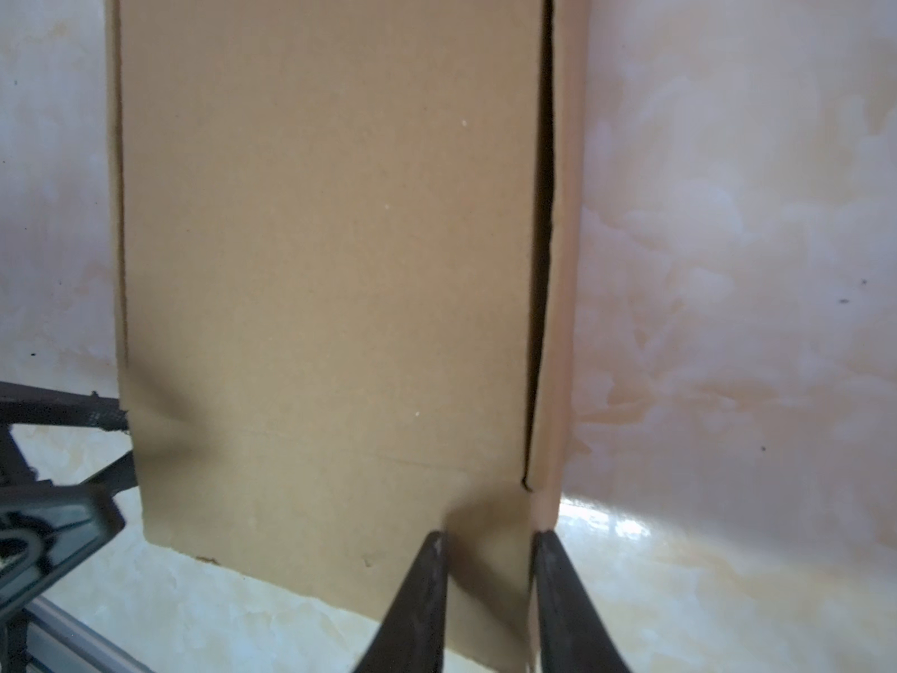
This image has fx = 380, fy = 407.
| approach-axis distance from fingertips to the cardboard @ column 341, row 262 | 3.5 cm |
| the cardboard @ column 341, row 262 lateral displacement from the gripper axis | left by 3.7 cm |
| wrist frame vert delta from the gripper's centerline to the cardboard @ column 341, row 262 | up by 6.0 cm |
